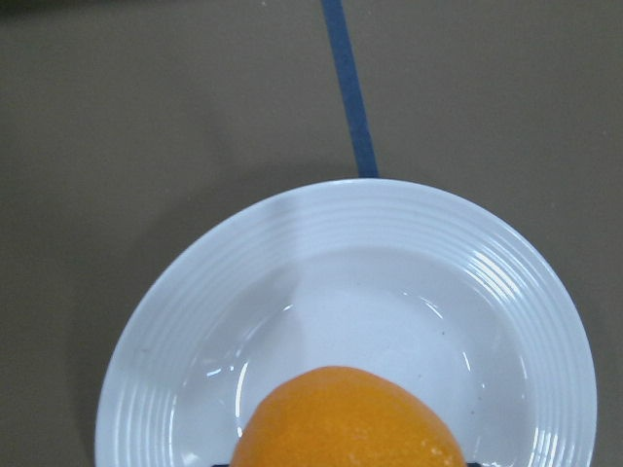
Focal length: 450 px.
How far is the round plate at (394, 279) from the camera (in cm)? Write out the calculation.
Actual size ≈ 19.3 cm
Opposite edges: (128, 323), (580, 323)
Apparent size = 580 - 128 = 452 px
Distance from the camera = focal length * actual size / apparent size = 450 * 19.3 / 452 = 19.2 cm
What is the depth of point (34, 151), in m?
0.193
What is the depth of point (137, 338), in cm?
17.4
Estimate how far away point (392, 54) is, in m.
0.209
